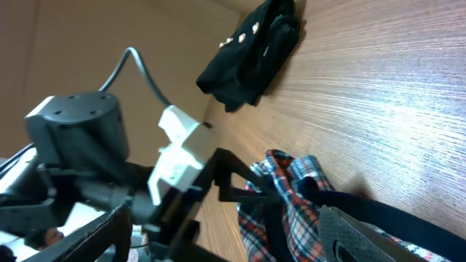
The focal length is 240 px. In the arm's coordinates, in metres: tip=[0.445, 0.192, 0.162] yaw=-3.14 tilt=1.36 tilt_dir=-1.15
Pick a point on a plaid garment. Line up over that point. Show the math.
Plaid garment: at (287, 169)
Spot straight below the gripper: (419, 253)
Gap right in the image ≈ -0.089 m
Gap up in the image ≈ 0.098 m
Image right, in the arm's axes = (cos(yaw), sin(yaw)) = (cos(-3.14), sin(-3.14)) = (-1.000, -0.002)
Image up, in the arm's axes = (-sin(yaw), cos(yaw)) = (0.002, -1.000)
Move = gap right · image right + gap up · image up = -0.089 · (-1.000, -0.002) + 0.098 · (0.002, -1.000) = (0.089, -0.098) m
Goal = tip + move = (0.445, 0.192) + (0.089, -0.098) = (0.534, 0.094) m
Length of the move = √(0.089² + (-0.098)²) = 0.132 m
Already lined up (within 0.02 m)? 0.132 ≥ 0.02, so no
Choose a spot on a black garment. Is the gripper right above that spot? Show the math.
Black garment: at (263, 60)
Spot straight below the gripper: (419, 253)
Gap right in the image ≈ -0.129 m
Gap up in the image ≈ 0.367 m
Image right, in the arm's axes = (cos(yaw), sin(yaw)) = (cos(-3.14), sin(-3.14)) = (-1.000, -0.002)
Image up, in the arm's axes = (-sin(yaw), cos(yaw)) = (0.002, -1.000)
Move = gap right · image right + gap up · image up = -0.129 · (-1.000, -0.002) + 0.367 · (0.002, -1.000) = (0.130, -0.367) m
Goal = tip + move = (0.445, 0.192) + (0.130, -0.367) = (0.575, -0.175) m
Length of the move = √(0.130² + (-0.367)²) = 0.389 m
Lined up (within 0.02 m)? 0.389 ≥ 0.02, so no
